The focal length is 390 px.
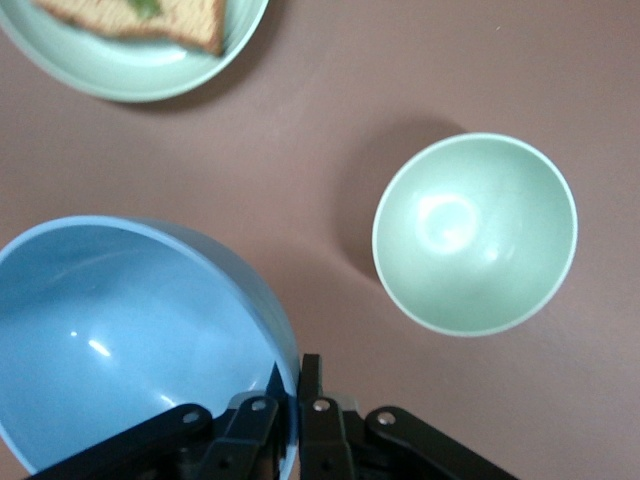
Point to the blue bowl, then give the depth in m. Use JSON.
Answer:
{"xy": [131, 341], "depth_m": 0.187}

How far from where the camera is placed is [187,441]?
0.105 meters

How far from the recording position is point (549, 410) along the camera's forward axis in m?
0.338

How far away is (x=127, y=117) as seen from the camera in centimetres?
29.2

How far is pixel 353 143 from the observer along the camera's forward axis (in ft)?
0.973

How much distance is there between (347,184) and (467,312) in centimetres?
13.1

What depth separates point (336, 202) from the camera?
1.000 feet

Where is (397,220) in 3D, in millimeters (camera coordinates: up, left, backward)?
(18, -55, -287)

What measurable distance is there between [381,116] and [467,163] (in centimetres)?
7.3

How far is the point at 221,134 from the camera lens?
294 millimetres

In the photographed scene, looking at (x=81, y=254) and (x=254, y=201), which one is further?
(x=254, y=201)

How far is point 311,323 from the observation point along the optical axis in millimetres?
324

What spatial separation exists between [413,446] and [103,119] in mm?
308

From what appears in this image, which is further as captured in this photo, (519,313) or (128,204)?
(128,204)

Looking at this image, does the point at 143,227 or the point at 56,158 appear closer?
the point at 143,227

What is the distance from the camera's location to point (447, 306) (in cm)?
28.9

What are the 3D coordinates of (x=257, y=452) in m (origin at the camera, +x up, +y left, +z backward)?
(-0.049, 0.016, -0.091)

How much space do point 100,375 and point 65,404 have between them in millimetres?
17
